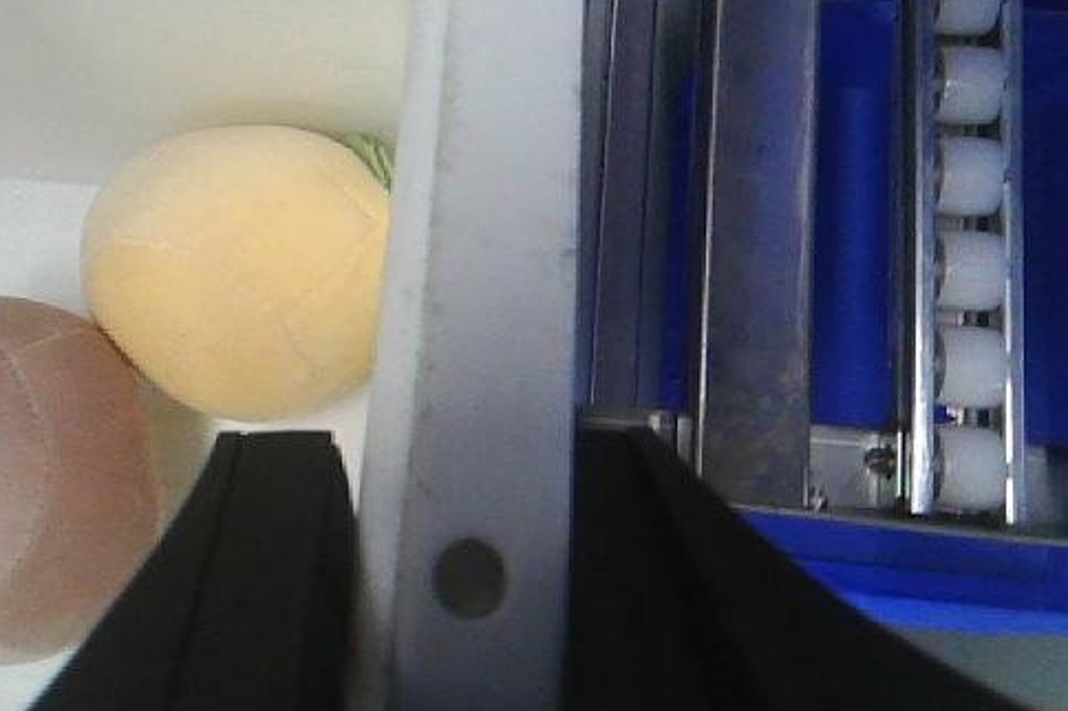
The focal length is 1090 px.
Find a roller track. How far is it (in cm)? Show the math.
Pixel: (963, 122)
Opposite edges: (903, 124), (1018, 123)
Span in pixels = sqrt((1018 - 903)^2 + (124 - 123)^2) = 115 px
Real span: about 4.5 cm
Depth = focal length * real span / span in pixels = 1090 * 4.5 / 115 = 42.7 cm
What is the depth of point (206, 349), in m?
0.267
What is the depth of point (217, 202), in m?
0.265
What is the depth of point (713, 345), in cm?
36.8
